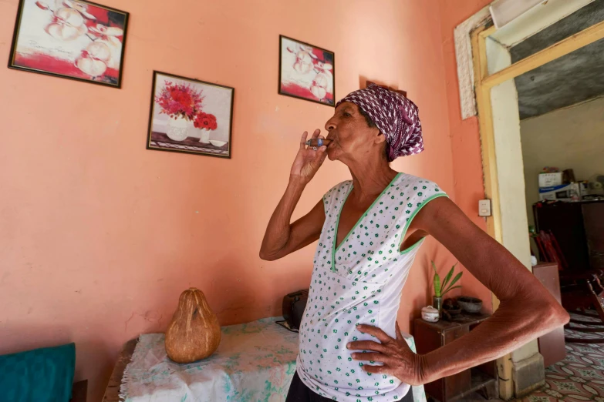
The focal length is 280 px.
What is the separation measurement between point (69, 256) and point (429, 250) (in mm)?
2205

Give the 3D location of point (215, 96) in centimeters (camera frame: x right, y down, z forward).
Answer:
(-48, -58, 155)

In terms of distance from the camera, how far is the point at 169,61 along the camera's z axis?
1.46 m

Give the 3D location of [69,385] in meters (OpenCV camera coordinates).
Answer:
(-0.86, 0.68, 1.02)

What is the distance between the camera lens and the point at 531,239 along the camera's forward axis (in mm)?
4277

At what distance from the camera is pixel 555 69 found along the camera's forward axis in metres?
3.25

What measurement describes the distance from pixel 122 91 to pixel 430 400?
2600 mm

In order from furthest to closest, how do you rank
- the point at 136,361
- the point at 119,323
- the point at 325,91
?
1. the point at 325,91
2. the point at 119,323
3. the point at 136,361

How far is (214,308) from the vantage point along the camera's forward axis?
145 centimetres

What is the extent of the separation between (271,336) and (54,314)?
0.93 meters

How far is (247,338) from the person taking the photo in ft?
4.33

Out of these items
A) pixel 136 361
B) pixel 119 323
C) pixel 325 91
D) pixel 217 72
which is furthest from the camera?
pixel 325 91

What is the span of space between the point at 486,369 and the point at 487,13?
2605 mm

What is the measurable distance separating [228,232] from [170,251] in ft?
0.98

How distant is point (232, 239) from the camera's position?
153 centimetres

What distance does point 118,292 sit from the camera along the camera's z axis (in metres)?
1.27

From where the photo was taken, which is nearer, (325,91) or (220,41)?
(220,41)

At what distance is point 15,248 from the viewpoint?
113 centimetres

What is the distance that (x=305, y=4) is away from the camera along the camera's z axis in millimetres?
1885

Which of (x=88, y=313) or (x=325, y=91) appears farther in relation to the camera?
(x=325, y=91)

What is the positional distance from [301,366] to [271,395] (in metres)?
0.37

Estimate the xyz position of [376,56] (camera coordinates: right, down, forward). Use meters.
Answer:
(0.58, -1.11, 2.13)
